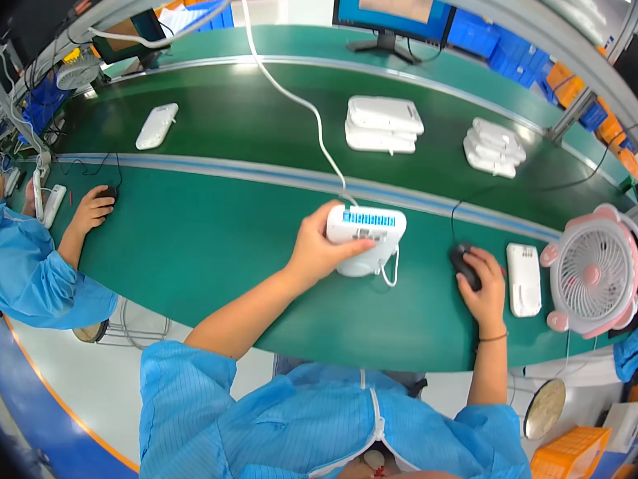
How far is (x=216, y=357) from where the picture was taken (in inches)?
11.51

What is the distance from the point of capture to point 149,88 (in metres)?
0.720

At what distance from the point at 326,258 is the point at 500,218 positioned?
1.316ft

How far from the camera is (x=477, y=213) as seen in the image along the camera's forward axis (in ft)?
1.409

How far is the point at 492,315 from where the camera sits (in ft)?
1.101

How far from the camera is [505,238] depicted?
16.89 inches

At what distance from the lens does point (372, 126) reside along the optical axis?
0.447 m

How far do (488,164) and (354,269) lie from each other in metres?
0.439

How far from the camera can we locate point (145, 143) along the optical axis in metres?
0.516

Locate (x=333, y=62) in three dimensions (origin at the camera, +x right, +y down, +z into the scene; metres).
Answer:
(0.039, -0.582, 0.680)

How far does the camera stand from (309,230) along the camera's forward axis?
12.38 inches

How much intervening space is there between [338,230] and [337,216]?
19mm

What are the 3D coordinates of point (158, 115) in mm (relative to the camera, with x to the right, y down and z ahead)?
(-460, -341, 540)

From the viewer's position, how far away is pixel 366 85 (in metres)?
0.831

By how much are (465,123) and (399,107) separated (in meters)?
0.276

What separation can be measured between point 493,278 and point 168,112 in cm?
86.0

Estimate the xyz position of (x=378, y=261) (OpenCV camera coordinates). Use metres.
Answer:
(0.087, 0.033, 0.359)

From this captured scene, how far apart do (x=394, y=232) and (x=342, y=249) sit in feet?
0.217
